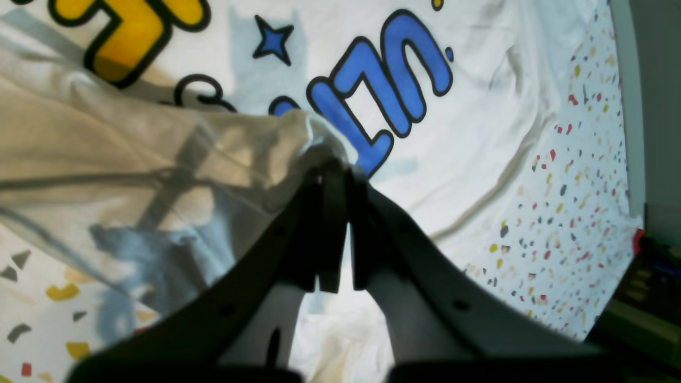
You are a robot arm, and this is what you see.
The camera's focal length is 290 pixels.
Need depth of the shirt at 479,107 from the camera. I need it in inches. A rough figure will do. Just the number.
10
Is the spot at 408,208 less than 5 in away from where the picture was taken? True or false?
False.
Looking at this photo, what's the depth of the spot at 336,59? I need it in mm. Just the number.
177
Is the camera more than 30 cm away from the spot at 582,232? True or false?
True.
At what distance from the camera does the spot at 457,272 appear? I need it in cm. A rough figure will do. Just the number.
7
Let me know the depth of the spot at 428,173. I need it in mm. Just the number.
231
